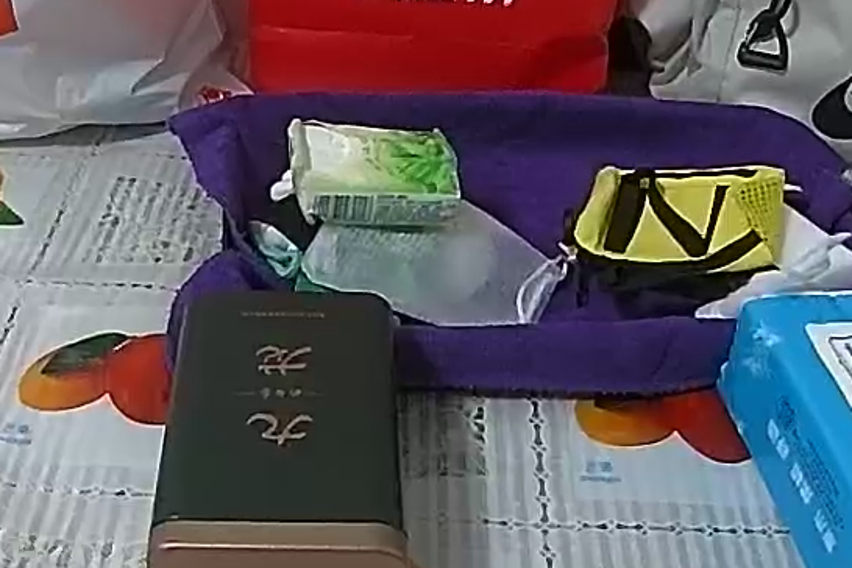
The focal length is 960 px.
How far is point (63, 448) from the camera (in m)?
0.369
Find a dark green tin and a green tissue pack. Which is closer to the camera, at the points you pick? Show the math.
Dark green tin: at (284, 464), depth ≈ 29.9 cm
Green tissue pack: at (378, 175), depth ≈ 41.9 cm
Depths: 29.9 < 41.9
Answer: dark green tin
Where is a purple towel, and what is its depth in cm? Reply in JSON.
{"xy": [542, 355], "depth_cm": 39.7}
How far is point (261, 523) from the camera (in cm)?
28.3
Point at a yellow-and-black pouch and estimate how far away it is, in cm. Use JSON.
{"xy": [674, 222], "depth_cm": 45.5}
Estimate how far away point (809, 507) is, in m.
0.351
